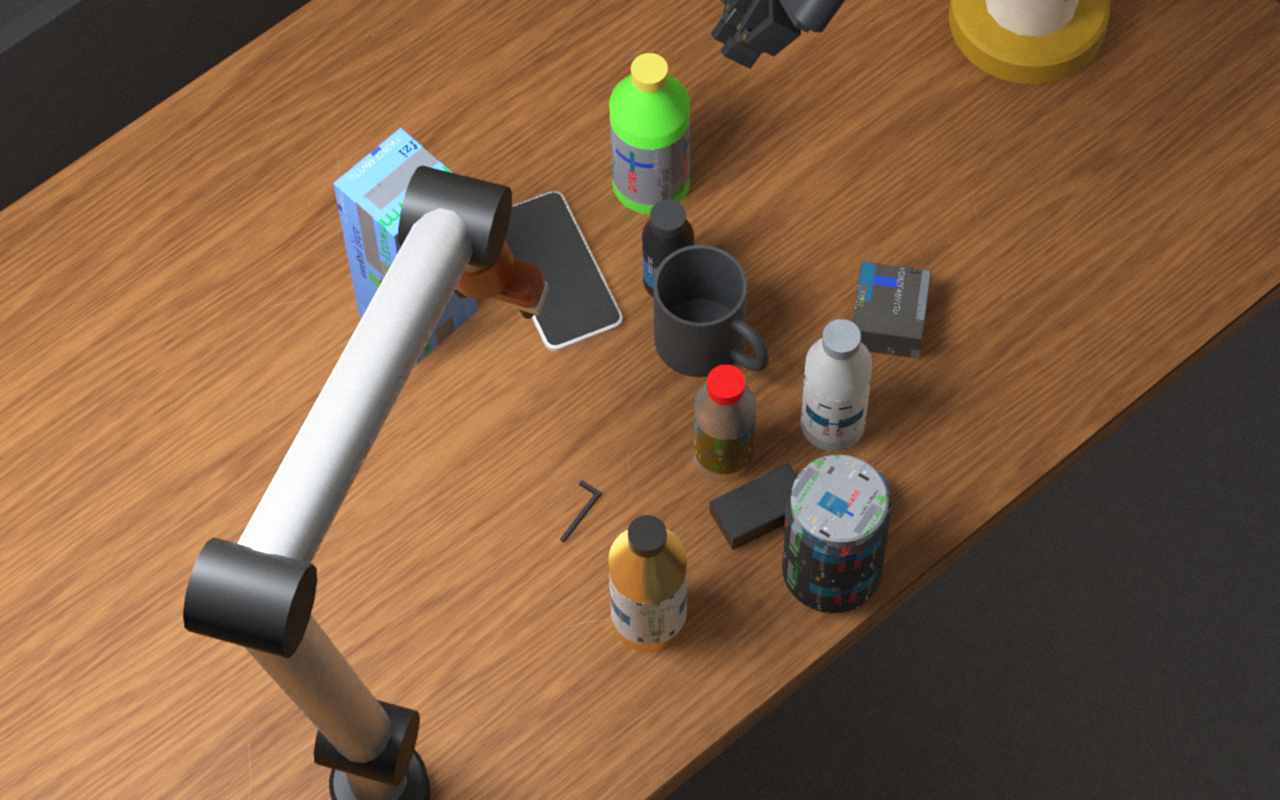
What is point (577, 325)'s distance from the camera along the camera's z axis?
250.7 cm

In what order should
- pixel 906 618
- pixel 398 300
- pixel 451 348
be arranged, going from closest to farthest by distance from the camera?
pixel 398 300 → pixel 451 348 → pixel 906 618

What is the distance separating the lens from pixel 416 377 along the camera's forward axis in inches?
98.23

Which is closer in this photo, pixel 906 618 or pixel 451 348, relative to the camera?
pixel 451 348

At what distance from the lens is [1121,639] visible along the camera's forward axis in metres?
3.354

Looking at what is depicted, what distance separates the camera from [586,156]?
2596mm

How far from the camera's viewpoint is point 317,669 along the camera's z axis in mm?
1905

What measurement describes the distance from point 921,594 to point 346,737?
139.5 cm

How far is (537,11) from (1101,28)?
1.654 feet

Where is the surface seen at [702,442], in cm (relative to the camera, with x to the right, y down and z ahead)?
(5.1, 3.4, 239.9)

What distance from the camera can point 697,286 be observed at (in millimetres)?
2504

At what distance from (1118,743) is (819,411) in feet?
3.415

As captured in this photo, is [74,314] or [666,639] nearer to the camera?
[666,639]

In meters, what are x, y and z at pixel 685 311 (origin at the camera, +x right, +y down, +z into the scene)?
(0.039, -0.075, 2.517)

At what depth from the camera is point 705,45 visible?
265.0 cm

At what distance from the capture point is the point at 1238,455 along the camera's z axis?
3.461 meters

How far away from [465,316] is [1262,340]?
4.449ft

